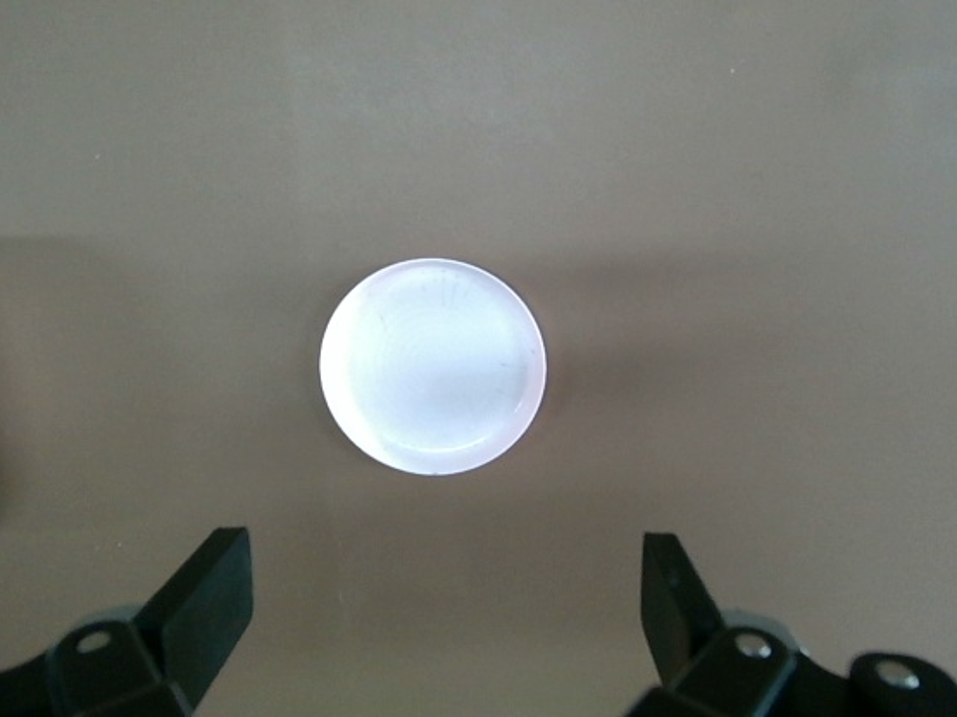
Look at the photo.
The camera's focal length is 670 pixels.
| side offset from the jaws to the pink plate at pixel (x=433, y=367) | Left: 39 millimetres. |
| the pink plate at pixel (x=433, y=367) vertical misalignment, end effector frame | Down: 38 millimetres. |
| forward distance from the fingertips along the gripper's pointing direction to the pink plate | 397 millimetres. |
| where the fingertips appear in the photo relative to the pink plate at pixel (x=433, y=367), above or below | Below. |
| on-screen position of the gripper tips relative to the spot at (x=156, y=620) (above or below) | Above. |
